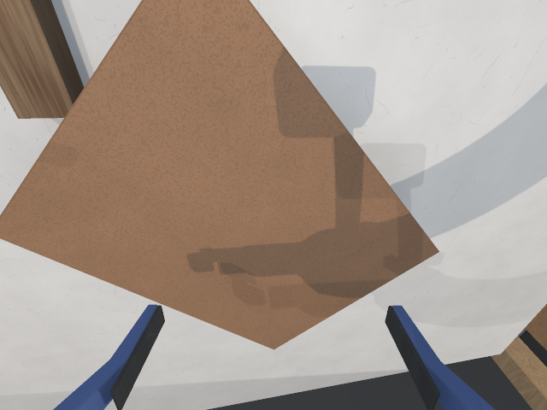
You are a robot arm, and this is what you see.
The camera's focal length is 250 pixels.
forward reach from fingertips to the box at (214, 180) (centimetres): 4.3
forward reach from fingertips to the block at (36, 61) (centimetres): 6.6
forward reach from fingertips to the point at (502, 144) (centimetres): 14.1
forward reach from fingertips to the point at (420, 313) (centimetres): 19.4
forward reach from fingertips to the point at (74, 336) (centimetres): 12.7
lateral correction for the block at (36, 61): left
